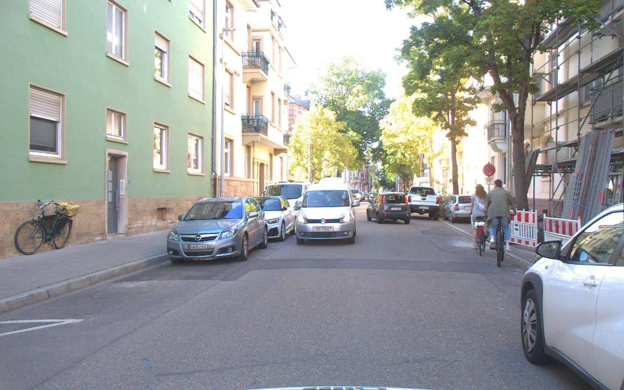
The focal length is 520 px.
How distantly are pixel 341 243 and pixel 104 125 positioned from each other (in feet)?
24.5

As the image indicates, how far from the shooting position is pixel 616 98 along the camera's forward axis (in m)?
14.8

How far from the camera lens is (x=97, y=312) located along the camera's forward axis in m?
7.03

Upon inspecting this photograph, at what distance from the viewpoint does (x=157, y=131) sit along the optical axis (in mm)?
18990

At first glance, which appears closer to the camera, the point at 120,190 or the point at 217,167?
the point at 120,190

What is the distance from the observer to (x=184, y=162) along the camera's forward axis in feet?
67.3

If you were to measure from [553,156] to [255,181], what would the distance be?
677 inches

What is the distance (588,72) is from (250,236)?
11.6 metres

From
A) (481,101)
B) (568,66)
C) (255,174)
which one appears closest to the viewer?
(568,66)

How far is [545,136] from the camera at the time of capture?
23738 millimetres

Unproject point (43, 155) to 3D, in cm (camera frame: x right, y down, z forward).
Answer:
(-634, -81, 1215)

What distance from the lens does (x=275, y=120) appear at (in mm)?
33048

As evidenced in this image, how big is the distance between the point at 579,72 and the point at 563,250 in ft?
46.2

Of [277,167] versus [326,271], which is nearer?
[326,271]

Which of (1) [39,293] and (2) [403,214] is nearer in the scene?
(1) [39,293]

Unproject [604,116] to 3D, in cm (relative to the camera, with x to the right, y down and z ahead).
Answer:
(887, -223, 1620)

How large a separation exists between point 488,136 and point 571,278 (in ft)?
98.6

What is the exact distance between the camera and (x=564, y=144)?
59.4ft

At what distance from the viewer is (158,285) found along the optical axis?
9.00 metres

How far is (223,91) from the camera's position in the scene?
2477 centimetres

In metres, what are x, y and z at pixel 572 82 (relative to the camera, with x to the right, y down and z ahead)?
(8.77, -3.60, 18.02)

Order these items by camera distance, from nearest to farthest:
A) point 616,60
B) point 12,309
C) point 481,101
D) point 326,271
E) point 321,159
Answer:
point 12,309
point 326,271
point 616,60
point 481,101
point 321,159

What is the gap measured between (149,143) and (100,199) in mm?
3568
